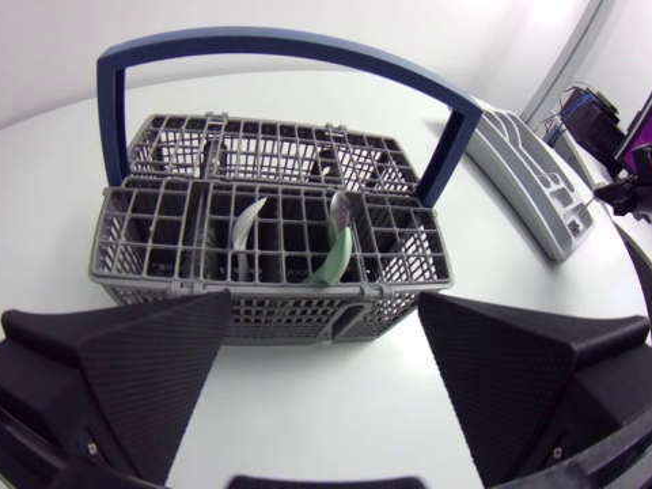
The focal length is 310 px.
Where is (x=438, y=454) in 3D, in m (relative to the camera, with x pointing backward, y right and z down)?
(-0.224, 0.103, 0.197)

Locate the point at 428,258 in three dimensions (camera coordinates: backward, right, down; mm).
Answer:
(-190, 66, 10)

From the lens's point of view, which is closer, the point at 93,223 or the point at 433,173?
the point at 433,173

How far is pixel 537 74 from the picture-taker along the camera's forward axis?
95.3cm

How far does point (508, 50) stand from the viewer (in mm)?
774

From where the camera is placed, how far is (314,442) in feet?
0.699

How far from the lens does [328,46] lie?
0.113 meters

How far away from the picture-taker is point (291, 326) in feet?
0.691

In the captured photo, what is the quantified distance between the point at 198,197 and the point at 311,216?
7.2 centimetres

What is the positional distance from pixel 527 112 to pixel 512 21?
1.042 ft

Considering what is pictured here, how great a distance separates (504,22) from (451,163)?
0.929 m

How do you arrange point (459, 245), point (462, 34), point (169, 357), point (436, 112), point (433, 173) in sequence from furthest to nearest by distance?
point (462, 34) → point (436, 112) → point (459, 245) → point (433, 173) → point (169, 357)

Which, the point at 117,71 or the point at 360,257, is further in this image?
the point at 360,257

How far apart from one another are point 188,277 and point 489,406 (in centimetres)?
14.0

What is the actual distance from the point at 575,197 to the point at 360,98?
0.522m

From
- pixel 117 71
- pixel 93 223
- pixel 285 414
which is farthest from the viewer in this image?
pixel 93 223

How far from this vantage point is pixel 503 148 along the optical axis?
0.511m

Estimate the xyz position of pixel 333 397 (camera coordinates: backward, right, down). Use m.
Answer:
(-0.239, 0.006, 0.130)

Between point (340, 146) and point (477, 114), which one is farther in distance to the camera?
point (340, 146)

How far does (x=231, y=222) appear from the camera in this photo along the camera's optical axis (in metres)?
0.165

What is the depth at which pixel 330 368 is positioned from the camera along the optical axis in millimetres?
253

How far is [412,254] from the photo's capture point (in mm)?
187

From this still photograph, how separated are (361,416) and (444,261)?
0.492 ft
